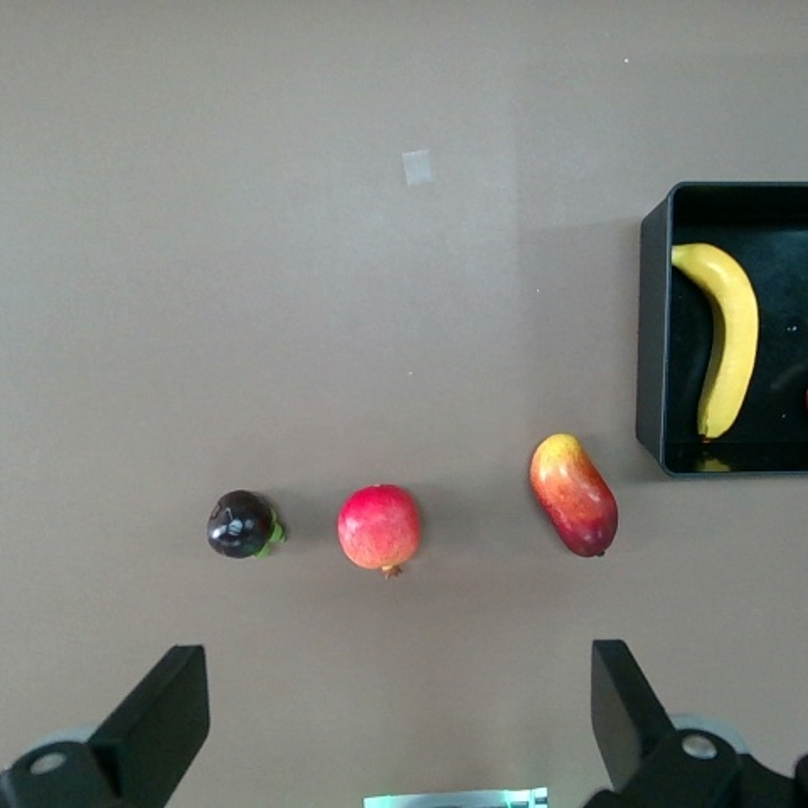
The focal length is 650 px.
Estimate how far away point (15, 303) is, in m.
0.61
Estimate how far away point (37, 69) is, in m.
0.59
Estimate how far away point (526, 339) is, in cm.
62.8
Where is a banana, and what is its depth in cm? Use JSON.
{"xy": [706, 265], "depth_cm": 59.4}
